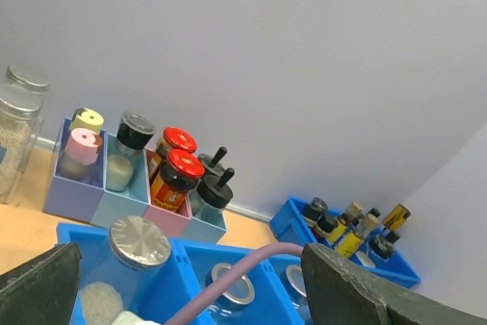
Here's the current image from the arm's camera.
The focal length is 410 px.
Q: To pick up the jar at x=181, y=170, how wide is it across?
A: 2.2 inches
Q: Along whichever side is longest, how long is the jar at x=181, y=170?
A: 3.9 inches
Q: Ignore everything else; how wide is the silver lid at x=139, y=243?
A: 2.6 inches
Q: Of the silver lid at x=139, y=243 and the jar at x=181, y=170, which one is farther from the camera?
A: The jar
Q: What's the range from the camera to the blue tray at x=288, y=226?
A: 34.7 inches
